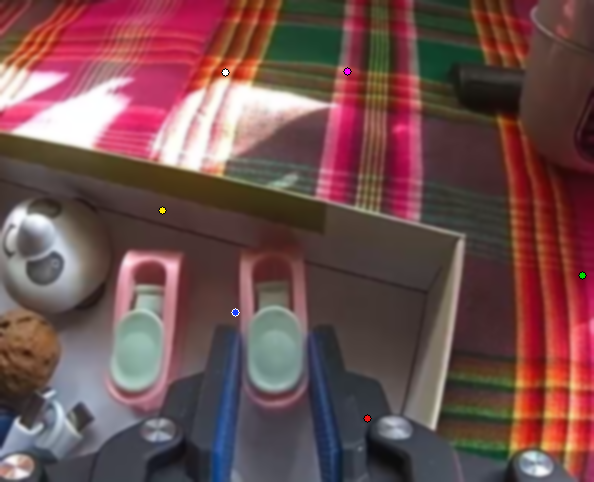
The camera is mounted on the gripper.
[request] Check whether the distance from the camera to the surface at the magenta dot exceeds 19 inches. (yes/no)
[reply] no
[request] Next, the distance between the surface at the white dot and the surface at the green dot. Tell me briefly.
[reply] Approximately 6.9 inches.
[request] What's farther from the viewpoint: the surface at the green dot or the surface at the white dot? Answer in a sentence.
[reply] The surface at the white dot is deeper.
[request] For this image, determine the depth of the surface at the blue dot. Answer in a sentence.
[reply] The depth is 5.6 inches.
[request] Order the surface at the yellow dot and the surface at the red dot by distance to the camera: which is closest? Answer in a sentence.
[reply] The surface at the red dot is closer.
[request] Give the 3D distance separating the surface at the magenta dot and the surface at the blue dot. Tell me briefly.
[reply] Approximately 5.0 inches.
